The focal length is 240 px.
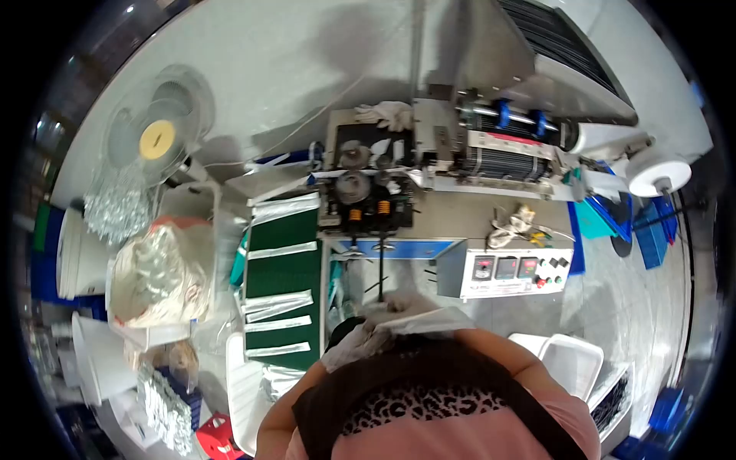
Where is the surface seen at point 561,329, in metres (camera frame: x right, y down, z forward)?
(1.205, 0.535, 1.077)

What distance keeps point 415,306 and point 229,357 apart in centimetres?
91.3

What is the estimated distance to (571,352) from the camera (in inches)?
34.73

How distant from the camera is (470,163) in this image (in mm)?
550

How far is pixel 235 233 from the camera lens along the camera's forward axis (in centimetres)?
112.0

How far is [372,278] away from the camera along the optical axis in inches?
48.85

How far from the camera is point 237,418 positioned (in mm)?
734

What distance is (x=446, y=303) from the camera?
113.1 centimetres

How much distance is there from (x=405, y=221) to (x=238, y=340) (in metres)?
0.857

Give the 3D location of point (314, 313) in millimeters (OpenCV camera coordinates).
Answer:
(-200, 234, 767)

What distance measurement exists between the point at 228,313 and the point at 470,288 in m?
1.352

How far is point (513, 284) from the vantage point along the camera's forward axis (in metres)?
0.672

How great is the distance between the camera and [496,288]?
68.2 centimetres

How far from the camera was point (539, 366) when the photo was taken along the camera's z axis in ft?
0.885

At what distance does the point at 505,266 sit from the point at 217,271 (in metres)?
1.166

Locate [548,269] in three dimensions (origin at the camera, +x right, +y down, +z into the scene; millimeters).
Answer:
(601, 84, 643)

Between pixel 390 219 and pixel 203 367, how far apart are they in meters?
1.606
